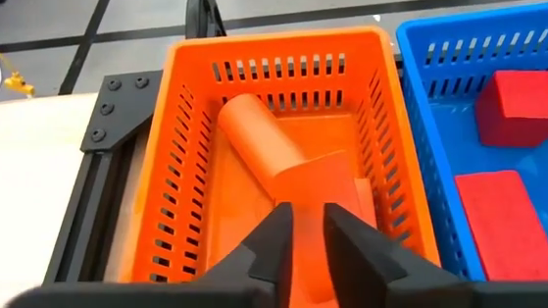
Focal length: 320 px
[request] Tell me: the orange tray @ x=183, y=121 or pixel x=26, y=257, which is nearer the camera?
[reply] the orange tray @ x=183, y=121
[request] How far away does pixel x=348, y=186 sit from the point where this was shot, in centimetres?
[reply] 11.2 cm
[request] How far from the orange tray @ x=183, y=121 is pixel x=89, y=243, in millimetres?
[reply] 87 mm
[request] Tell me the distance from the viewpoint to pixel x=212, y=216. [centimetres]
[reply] 18.1 cm
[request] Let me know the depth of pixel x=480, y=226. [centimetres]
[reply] 13.4 cm
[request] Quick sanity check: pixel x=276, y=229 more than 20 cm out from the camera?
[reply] nope
